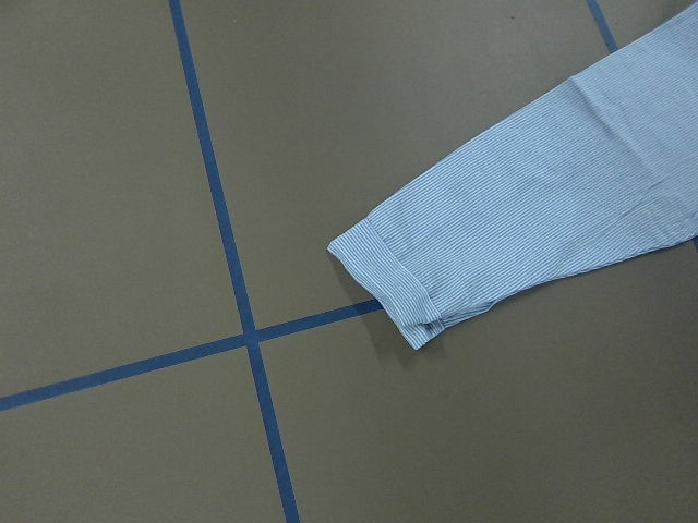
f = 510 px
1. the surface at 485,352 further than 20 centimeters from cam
yes
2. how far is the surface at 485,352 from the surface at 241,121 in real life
roughly 29.1 centimeters
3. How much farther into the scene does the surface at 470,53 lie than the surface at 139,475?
roughly 10.4 centimeters
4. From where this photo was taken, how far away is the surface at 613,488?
roughly 39.4 centimeters
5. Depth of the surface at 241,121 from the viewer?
roughly 45.3 centimeters
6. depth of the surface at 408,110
roughly 46.4 centimeters
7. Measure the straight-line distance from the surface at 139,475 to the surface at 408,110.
roughly 37.6 centimeters
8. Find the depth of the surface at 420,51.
roughly 48.0 centimeters
